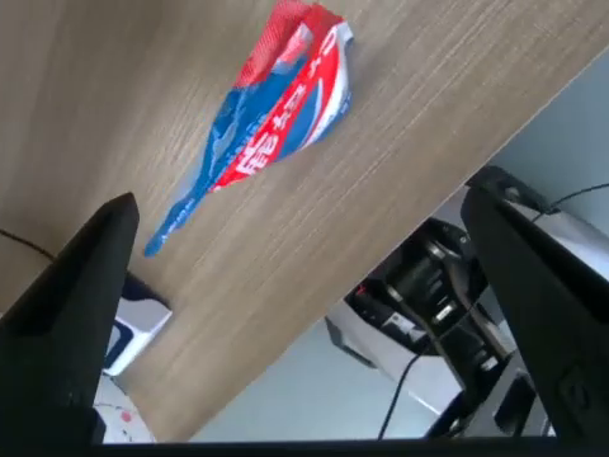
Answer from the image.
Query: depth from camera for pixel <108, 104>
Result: About 36cm.
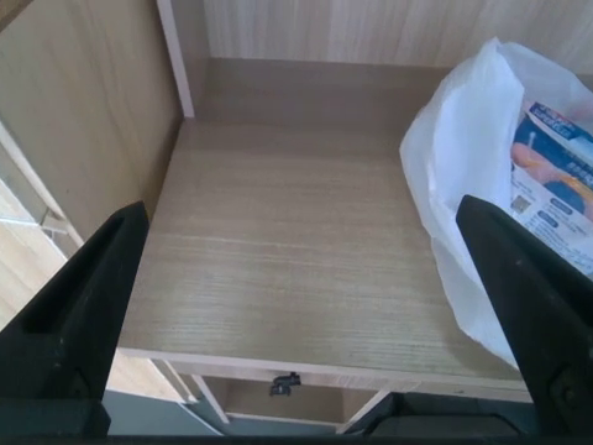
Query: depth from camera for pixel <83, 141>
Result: About 32cm.
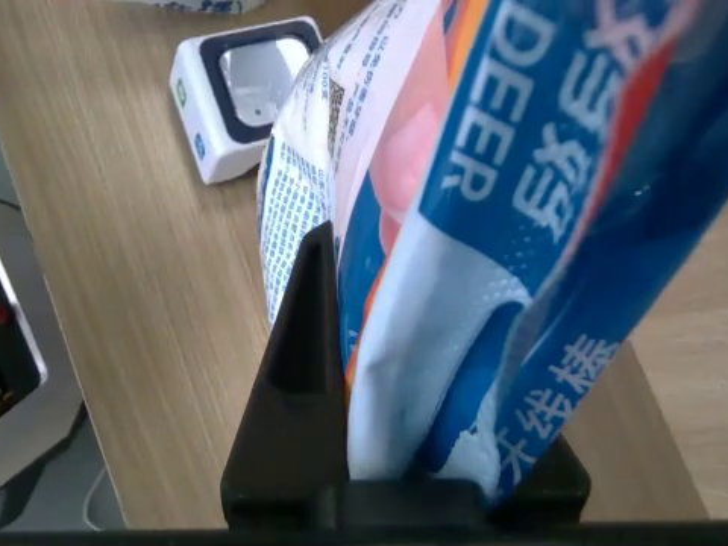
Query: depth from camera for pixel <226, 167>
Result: About 35cm.
